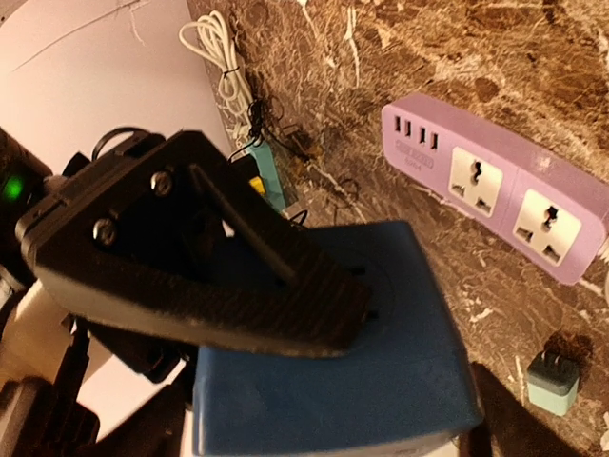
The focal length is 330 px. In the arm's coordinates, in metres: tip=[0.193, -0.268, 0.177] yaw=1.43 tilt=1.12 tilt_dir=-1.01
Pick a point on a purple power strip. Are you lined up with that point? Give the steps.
Purple power strip: pixel (425, 130)
Spot straight below the gripper: (542, 202)
Offset right in the image ≈ -0.078 m
Offset up in the image ≈ -0.019 m (as if seen from straight overhead; perspective puts the point's pixel above the landing spot)
Image right, in the arm's axes = (cos(yaw), sin(yaw)) = (cos(1.43), sin(1.43)) = (0.140, 0.990)
Image up, in the arm's axes = (-sin(yaw), cos(yaw)) = (-0.990, 0.140)
Move = offset right × image right + offset up × image up = -0.078 × (0.140, 0.990) + (-0.019) × (-0.990, 0.140) = (0.008, -0.080) m
Goal = tip + move = (0.193, -0.268) + (0.008, -0.080) = (0.201, -0.348) m
Length of the move = √(0.008² + (-0.080)²) = 0.080 m
Lined up (within 0.02 m)? 0.080 ≥ 0.02, so no
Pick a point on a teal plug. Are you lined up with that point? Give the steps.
Teal plug: pixel (553, 375)
Spot straight below the gripper: (542, 202)
Offset right in the image ≈ 0.106 m
Offset up in the image ≈ -0.102 m
Image right, in the arm's axes = (cos(yaw), sin(yaw)) = (cos(1.43), sin(1.43)) = (0.140, 0.990)
Image up, in the arm's axes = (-sin(yaw), cos(yaw)) = (-0.990, 0.140)
Move = offset right × image right + offset up × image up = 0.106 × (0.140, 0.990) + (-0.102) × (-0.990, 0.140) = (0.116, 0.091) m
Goal = tip + move = (0.193, -0.268) + (0.116, 0.091) = (0.309, -0.177) m
Length of the move = √(0.116² + 0.091²) = 0.147 m
Lined up (within 0.02 m)? 0.147 ≥ 0.02, so no
